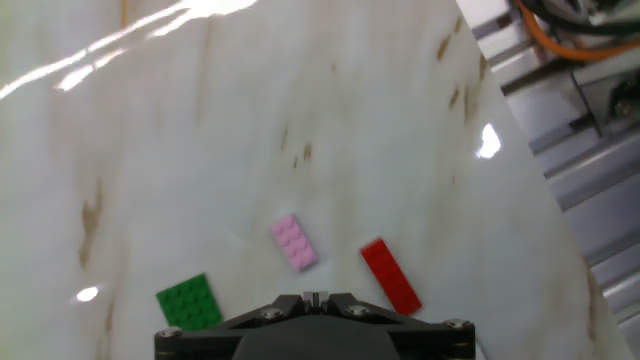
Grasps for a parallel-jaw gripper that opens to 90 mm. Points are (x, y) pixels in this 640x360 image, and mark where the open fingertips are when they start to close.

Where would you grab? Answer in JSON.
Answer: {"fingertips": [[267, 254], [320, 225]]}

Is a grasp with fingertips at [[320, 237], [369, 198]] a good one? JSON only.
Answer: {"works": false, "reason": "misses"}

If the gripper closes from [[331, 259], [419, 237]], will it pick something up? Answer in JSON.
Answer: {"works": true}

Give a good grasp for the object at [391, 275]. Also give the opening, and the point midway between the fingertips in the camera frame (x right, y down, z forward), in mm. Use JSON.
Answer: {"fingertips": [[365, 294], [416, 262]], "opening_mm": 39, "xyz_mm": [43, 65, 288]}

